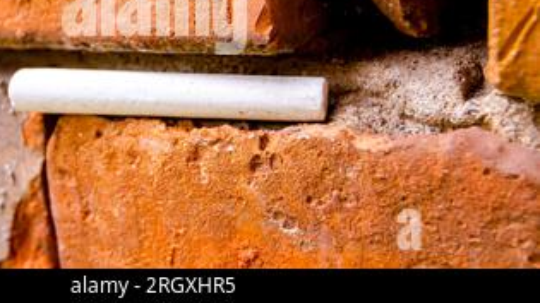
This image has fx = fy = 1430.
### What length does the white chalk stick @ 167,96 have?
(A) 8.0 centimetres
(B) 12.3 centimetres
A

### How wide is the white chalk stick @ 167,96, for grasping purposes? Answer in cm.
1.0 centimetres

